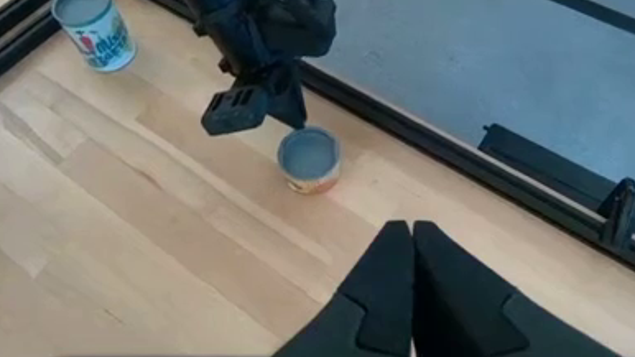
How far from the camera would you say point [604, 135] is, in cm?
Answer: 150.9
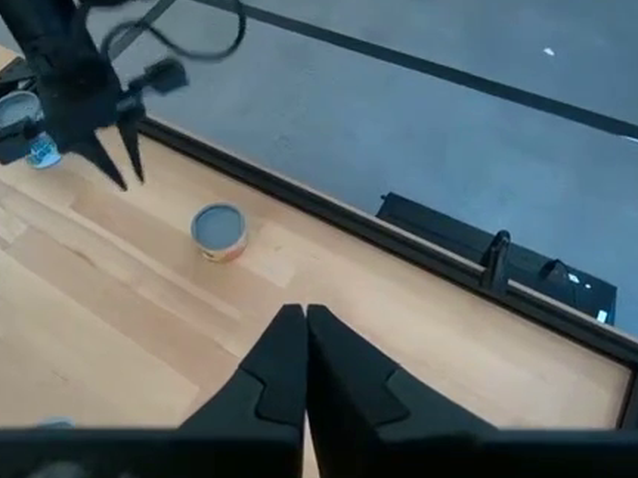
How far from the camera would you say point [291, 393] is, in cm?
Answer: 6.5
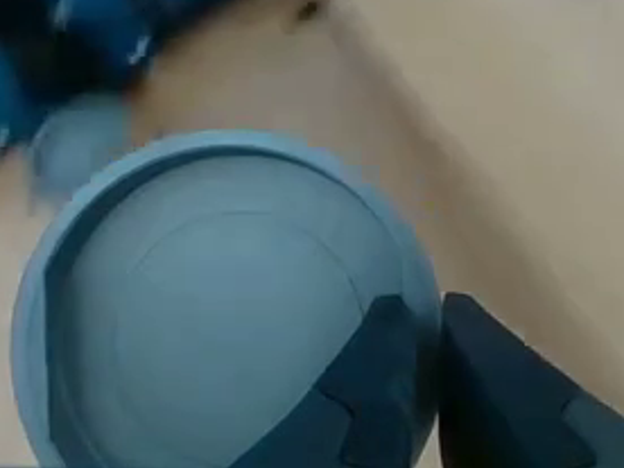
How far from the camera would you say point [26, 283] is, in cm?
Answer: 11.8
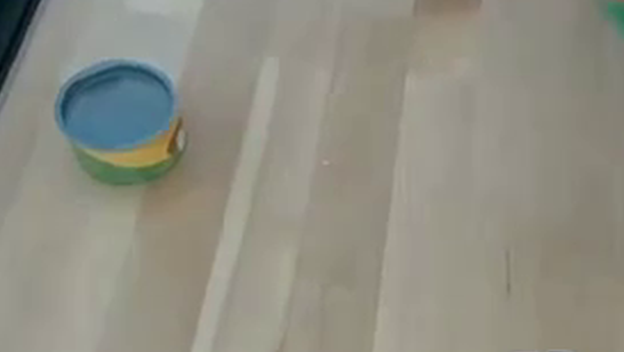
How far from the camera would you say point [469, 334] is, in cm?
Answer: 40.3
